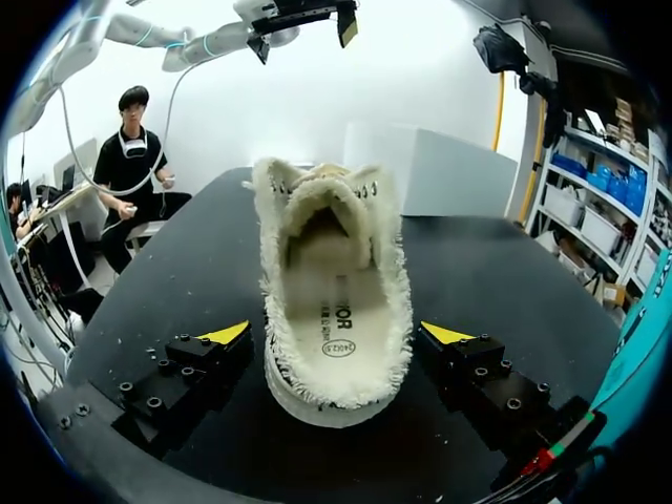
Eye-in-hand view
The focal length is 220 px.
> the shoe @ [334, 284] broader than 0.031m
Reply YES or NO.
YES.
> What is the distance between the camera and the shoe @ [334, 284] in meters?
0.149m.
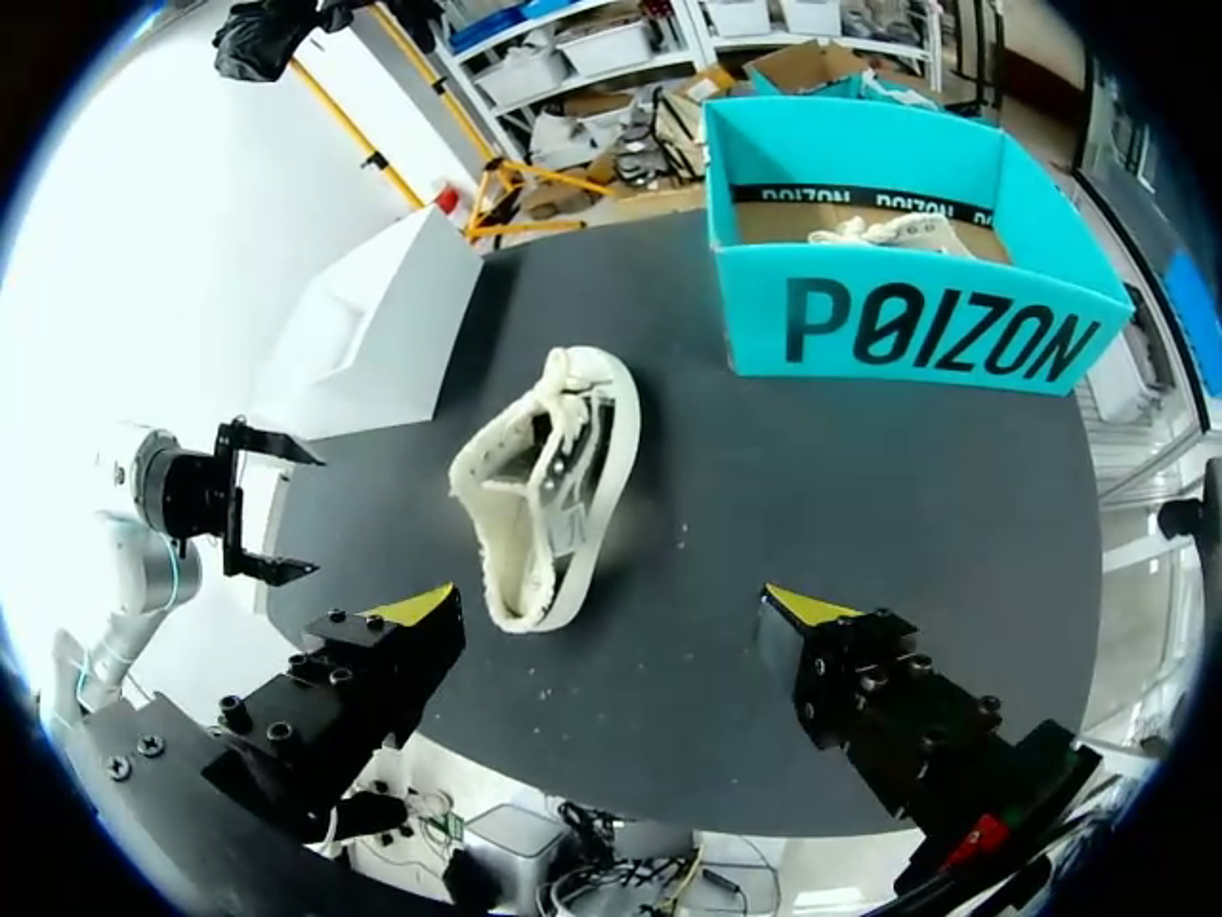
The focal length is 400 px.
> What is the distance between the camera and the teal shoebox @ [846, 170] in meters?
0.334m.
